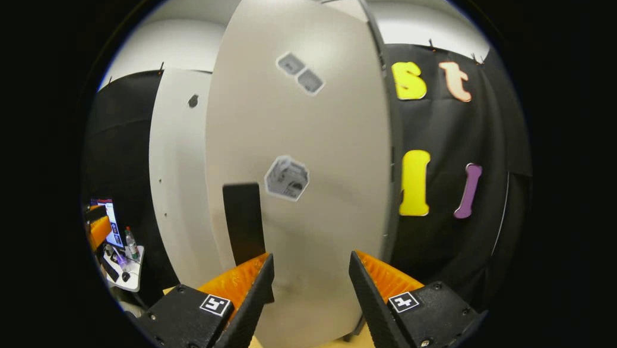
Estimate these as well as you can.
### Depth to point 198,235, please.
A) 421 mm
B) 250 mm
A) 421 mm

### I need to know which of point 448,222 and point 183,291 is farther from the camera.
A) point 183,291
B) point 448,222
B) point 448,222

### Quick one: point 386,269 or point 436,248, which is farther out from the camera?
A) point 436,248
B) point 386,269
A) point 436,248

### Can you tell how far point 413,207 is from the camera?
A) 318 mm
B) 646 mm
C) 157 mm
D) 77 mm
B) 646 mm

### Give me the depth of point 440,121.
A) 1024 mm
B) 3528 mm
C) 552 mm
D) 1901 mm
C) 552 mm

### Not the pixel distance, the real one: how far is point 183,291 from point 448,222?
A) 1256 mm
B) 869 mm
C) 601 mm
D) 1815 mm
B) 869 mm

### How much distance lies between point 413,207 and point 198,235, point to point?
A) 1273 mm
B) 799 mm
B) 799 mm

